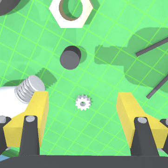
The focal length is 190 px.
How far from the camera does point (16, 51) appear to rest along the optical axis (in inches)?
9.14

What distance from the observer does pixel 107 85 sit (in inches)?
9.60

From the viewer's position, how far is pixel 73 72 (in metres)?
0.239

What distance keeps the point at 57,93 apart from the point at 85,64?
0.059 metres

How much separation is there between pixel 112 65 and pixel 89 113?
7.8 cm

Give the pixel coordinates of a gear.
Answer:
(82,104)

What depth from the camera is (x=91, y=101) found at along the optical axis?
257 mm

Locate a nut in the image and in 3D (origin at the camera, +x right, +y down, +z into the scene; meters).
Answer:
(67, 20), at (-0.017, -0.066, 0.192)

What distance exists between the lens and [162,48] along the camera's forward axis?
0.217 m

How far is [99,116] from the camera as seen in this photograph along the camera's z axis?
266mm

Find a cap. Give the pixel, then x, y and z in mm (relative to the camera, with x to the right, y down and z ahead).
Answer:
(70,57), at (-15, -29, 208)

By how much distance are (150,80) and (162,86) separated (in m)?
0.017

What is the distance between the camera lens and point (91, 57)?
22.9 cm

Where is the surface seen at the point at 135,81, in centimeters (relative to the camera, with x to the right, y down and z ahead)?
(6.5, -0.3, 23.8)

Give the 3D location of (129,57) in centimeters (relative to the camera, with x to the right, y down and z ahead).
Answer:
(5.4, -3.1, 22.5)

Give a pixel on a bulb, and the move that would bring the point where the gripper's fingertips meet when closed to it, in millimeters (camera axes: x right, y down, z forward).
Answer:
[10,99], offset (-84, 6, 81)

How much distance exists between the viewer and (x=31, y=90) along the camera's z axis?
0.682ft
